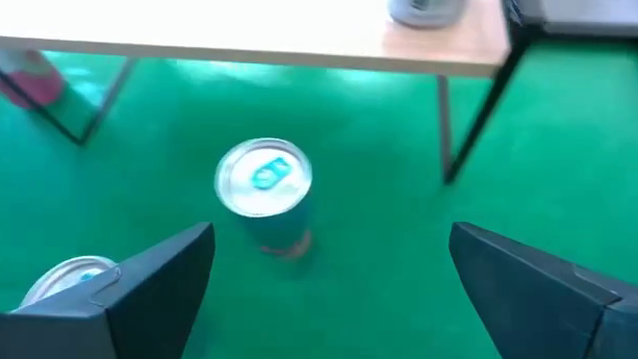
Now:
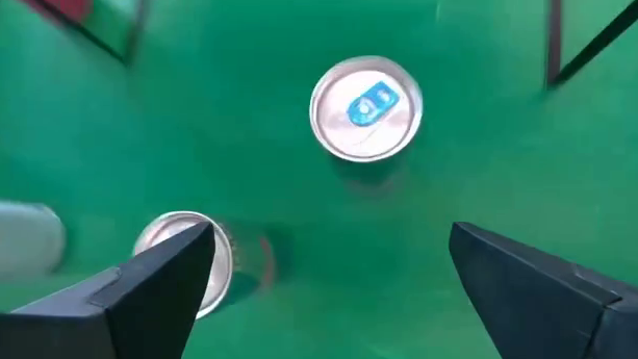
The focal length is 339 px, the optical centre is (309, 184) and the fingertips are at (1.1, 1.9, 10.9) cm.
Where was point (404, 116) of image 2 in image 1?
[297, 182]
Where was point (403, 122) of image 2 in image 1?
[297, 187]
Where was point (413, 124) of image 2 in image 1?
[304, 189]
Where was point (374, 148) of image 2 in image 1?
[270, 207]
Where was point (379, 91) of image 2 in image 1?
[278, 163]
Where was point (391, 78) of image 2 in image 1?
[288, 154]
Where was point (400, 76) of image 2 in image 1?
[295, 153]
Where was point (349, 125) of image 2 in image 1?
[252, 188]
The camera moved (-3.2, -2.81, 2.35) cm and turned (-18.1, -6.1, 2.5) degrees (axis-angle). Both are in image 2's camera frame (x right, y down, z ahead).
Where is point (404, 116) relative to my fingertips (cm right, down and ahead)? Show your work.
Match in image 1: (297, 182)
Lens distortion: small
Corrected for the turn = (297, 182) rotated by (18.1, 6.1, -2.5) degrees = (331, 71)
Disparity in x = 331 - 404 = -73 px
Pixels from centre = 331 - 309 = 22 px
Depth = (focal length × move right - pixels from centre × move ahead) / disparity = (339 × (-3.2) - 22 × 2.35) / (-73) = (-1084.8 - 51.7) / (-73) = -1136.5 / (-73) = 15.6 cm
Right of the camera = (x - centre x) × depth / focal length = (404 - 309) × 15.6 / 339 = 4.4 cm
Down from the camera = (y - centre y) × depth / focal length = (116 - 184) × 15.6 / 339 = -3.1 cm
Offset = (right, down, depth) - fingertips = (4.4, -3.1, 15.6) - (1.1, 1.9, 10.9) = (3.3, -5.0, 4.7) cm
If I closed now, would that point be between the fingertips? no
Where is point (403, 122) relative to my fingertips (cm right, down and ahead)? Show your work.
Match in image 1: (297, 187)
Lens distortion: small
Corrected for the turn = (297, 187) rotated by (18.1, 6.1, -2.5) degrees = (331, 76)
Disparity in x = 331 - 403 = -72 px
Pixels from centre = 331 - 309 = 22 px
Depth = (focal length × move right - pixels from centre × move ahead) / disparity = (339 × (-3.2) - 22 × 2.35) / (-72) = (-1084.8 - 51.7) / (-72) = -1136.5 / (-72) = 15.8 cm
Right of the camera = (x - centre x) × depth / focal length = (403 - 309) × 15.8 / 339 = 4.4 cm
Down from the camera = (y - centre y) × depth / focal length = (122 - 184) × 15.8 / 339 = -2.9 cm
Offset = (right, down, depth) - fingertips = (4.4, -2.9, 15.8) - (1.1, 1.9, 10.9) = (3.3, -4.8, 4.9) cm
If I closed now, would that point be between the fingertips? no
